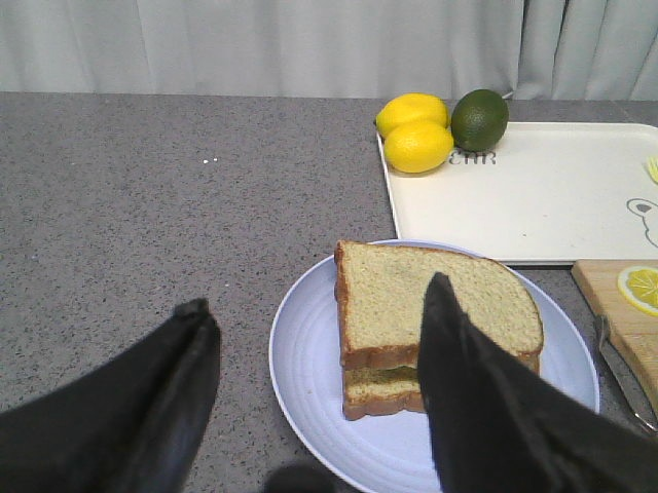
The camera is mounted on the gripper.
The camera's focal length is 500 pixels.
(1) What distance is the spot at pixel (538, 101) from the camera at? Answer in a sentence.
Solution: It's 755 millimetres away.
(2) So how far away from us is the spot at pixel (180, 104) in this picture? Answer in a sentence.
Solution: It's roughly 713 millimetres from the lens.
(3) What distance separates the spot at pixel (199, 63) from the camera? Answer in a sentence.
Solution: The depth is 701 millimetres.
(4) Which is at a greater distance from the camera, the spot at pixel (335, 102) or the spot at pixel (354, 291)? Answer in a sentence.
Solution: My answer is the spot at pixel (335, 102).
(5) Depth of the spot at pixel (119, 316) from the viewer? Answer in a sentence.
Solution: I'd say 410 millimetres.
